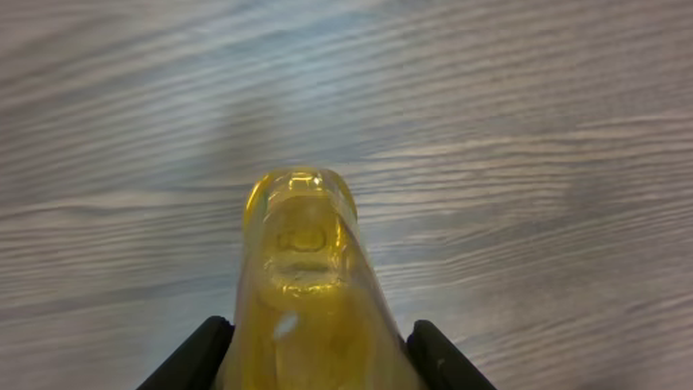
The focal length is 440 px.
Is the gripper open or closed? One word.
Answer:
Closed
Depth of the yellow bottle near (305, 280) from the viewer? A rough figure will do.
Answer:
about 8cm
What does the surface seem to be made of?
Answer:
It seems to be made of wood or a wood-look material.
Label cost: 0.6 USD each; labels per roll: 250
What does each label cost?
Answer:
Each label costs 0.6 USD.
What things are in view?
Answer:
A shiny yellow, see-through object, two black gripper fingers and a grey-brown wood-grain surface are in view.
